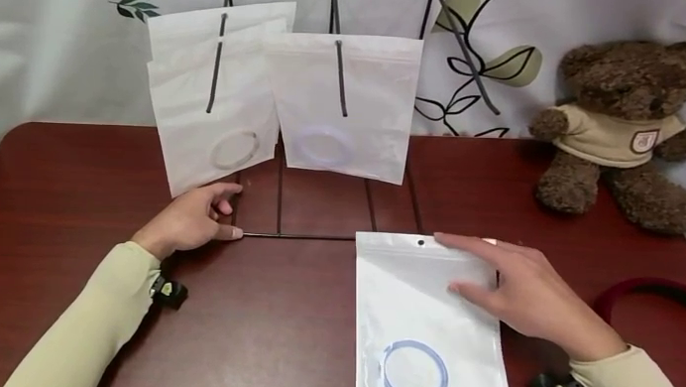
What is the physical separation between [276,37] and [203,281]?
0.339 m

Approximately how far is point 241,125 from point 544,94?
43.7 cm

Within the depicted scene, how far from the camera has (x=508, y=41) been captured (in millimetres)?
630

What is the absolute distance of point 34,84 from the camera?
1.978 feet

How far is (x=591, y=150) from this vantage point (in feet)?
2.279

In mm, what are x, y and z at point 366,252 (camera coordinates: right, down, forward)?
(28, 81, 592)

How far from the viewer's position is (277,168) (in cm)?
68.5

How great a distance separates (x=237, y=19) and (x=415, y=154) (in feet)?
1.266

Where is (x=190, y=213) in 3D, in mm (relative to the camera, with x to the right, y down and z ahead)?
(-182, 27, 526)

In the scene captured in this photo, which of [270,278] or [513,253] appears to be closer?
[513,253]

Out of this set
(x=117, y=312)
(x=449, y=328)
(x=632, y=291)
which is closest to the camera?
(x=117, y=312)

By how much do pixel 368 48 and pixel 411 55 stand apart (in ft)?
0.135

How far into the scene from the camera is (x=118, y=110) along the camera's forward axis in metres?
0.686

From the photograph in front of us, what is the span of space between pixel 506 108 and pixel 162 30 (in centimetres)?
52.6

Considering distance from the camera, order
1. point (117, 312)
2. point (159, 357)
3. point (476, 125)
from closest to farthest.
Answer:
1. point (117, 312)
2. point (159, 357)
3. point (476, 125)

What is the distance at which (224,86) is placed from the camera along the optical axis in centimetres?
47.9

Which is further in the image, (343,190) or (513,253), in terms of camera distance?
(343,190)

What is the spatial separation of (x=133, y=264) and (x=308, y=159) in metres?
0.278

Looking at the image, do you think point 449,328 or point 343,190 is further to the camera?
point 343,190

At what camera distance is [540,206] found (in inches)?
27.23

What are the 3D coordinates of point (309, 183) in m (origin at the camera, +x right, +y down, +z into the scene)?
(-0.050, -0.017, 0.679)

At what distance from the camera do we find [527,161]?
774mm

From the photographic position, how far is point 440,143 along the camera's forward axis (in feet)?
2.507
